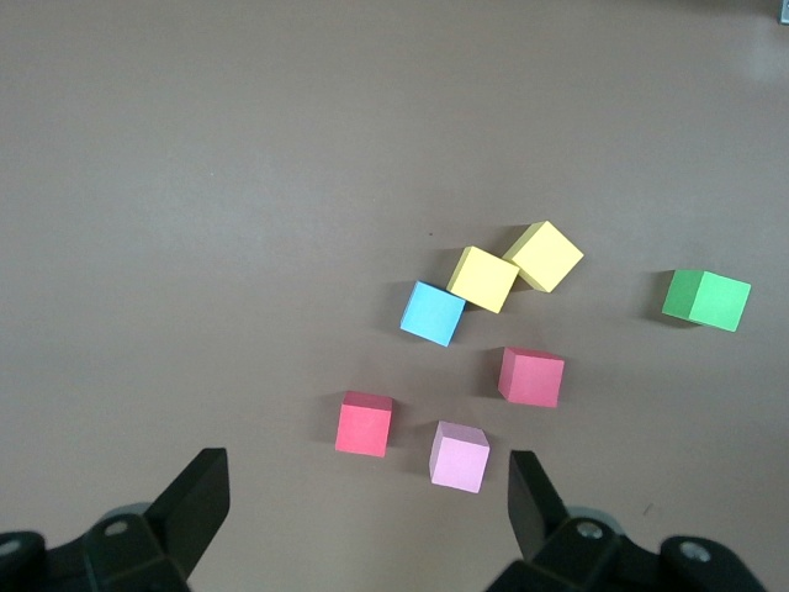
the yellow block at column 483, row 278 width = 6.9 centimeters
lens-to-red-pink cube at column 530, row 381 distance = 57.4 centimeters
range to the blue block at column 432, row 317 = 56.8 centimeters
grip width for the blue block at column 432, row 317 = 6.1 centimeters
